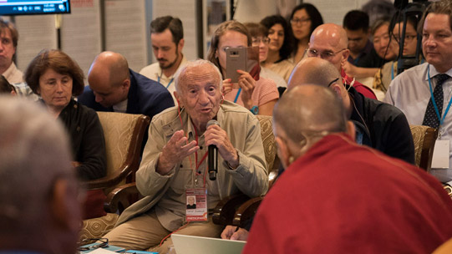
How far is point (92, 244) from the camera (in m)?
3.022
